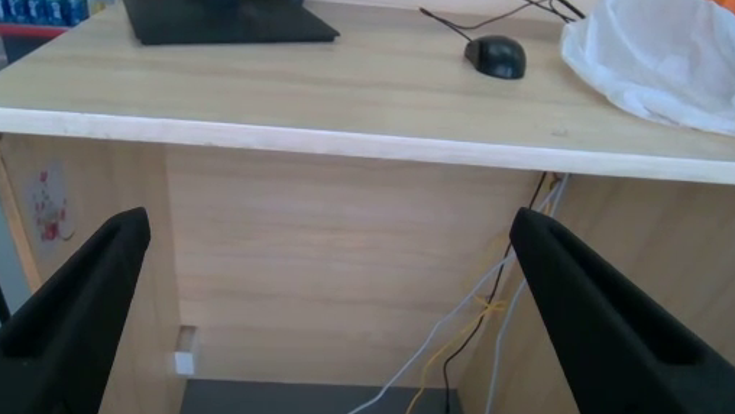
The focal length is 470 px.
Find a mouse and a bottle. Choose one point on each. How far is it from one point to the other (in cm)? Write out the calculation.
Mouse: pixel (494, 52), depth: about 49.4 cm
Bottle: pixel (18, 9), depth: about 168.6 cm
Offset across the image: about 139.1 cm
Depth offset = 168.6 - 49.4 = 119.2 cm
Distance = sqrt(offset across the image^2 + depth offset^2) = sqrt(139.1^2 + 119.2^2) = 183.2 cm
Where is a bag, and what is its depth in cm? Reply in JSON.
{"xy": [661, 49], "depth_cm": 41.2}
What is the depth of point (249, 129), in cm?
32.8
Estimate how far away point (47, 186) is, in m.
0.441
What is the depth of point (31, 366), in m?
0.078
